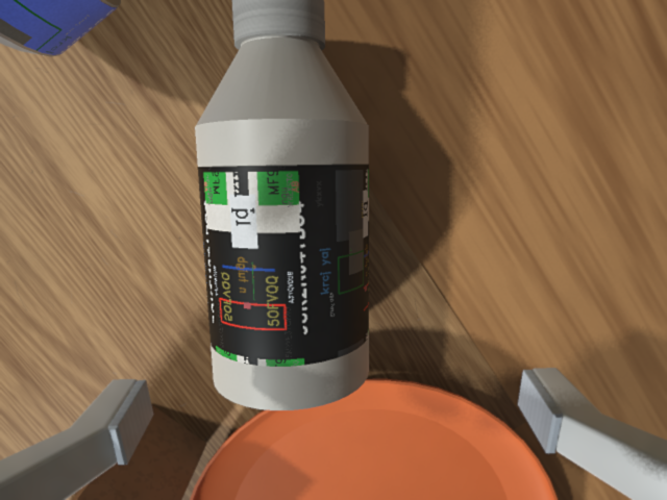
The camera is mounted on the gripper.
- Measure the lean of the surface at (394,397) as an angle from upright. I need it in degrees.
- 73 degrees.
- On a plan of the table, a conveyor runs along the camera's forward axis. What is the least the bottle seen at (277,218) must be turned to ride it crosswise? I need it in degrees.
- 89 degrees.
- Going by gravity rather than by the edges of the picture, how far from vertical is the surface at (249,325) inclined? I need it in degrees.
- 70 degrees.
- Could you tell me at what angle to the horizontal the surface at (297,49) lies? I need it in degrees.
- 41 degrees.
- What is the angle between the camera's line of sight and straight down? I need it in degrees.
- 11 degrees.
